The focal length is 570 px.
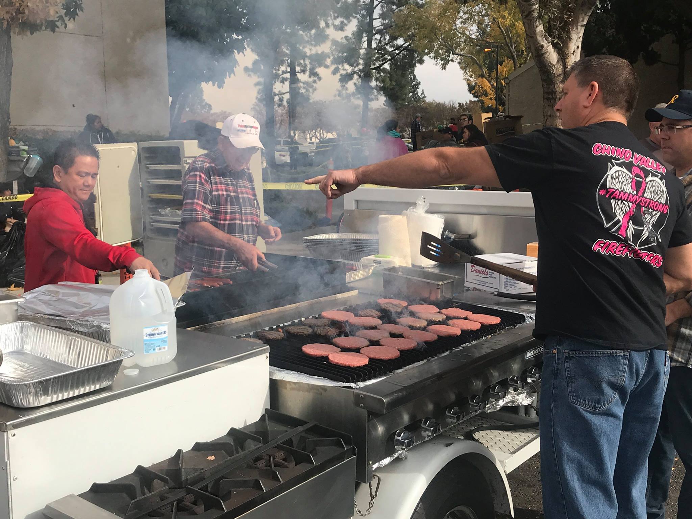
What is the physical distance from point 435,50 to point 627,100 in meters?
18.0

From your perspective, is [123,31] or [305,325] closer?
[305,325]

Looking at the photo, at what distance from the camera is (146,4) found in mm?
4688

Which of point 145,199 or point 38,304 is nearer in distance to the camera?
point 38,304

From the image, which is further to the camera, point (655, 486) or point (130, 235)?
point (130, 235)

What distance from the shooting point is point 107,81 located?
756 cm

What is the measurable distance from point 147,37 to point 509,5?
18.5m

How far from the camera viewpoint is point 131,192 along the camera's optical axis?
8102 mm

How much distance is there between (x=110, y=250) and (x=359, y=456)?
162 cm

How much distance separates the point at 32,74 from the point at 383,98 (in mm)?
7692

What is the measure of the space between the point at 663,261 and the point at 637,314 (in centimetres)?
36

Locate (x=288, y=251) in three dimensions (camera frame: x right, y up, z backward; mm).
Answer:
(-952, 137, -9477)

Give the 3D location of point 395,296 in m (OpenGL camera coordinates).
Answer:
(0.27, -0.20, -3.11)

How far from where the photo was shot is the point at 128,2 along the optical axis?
544 centimetres

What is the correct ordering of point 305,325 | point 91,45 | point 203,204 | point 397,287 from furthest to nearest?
1. point 91,45
2. point 203,204
3. point 397,287
4. point 305,325

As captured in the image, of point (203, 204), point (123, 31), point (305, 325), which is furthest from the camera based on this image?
point (123, 31)

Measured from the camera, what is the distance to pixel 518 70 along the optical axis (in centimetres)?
2078

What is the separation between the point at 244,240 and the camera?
4.12m

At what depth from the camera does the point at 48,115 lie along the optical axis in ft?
37.1

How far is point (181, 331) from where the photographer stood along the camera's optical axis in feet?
6.71

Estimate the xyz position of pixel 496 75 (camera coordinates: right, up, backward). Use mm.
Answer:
(6854, 8411, -26172)

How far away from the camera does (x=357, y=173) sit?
2.13 metres

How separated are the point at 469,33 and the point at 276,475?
24.2 metres
